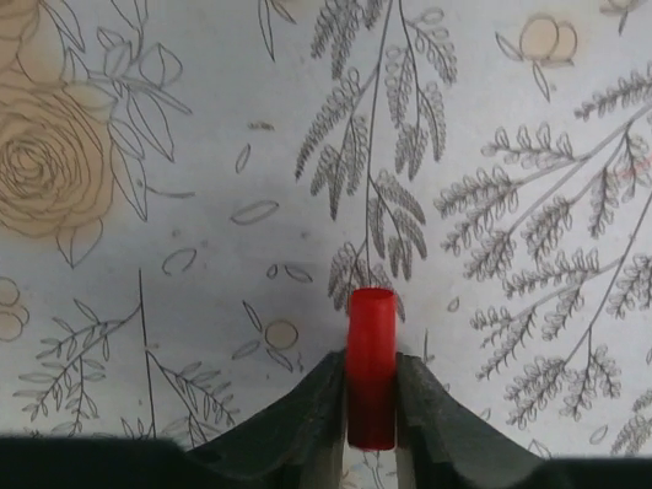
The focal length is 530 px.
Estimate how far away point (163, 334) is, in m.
0.148
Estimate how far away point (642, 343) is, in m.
0.151
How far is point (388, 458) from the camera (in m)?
0.164
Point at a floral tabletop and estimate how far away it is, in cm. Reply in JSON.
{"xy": [615, 148], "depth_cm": 13.1}
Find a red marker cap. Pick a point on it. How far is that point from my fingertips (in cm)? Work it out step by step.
Where the fingertips would meet: pixel (368, 367), depth ≈ 14.9 cm
Red marker cap: pixel (371, 326), depth ≈ 12.8 cm
Forward = object depth - fingertip depth = 12.8 - 14.9 = -2.1 cm
Right of the fingertips ≈ 0.1 cm
Down from the fingertips ≈ -1.2 cm
Straight-line distance = √(forward² + right² + down²) = √((-2.1)² + 0.1² + (-1.2)²) = 2.4 cm
